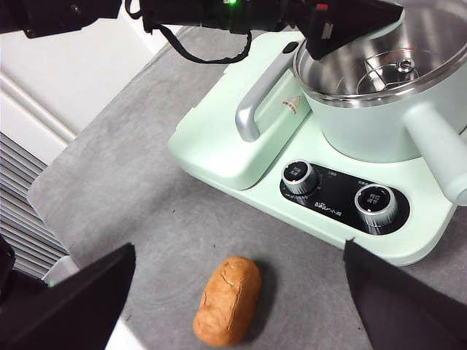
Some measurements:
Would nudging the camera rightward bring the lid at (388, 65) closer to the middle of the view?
yes
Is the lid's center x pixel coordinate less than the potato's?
no
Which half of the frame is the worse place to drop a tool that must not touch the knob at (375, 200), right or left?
right
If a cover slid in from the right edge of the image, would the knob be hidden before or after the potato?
before
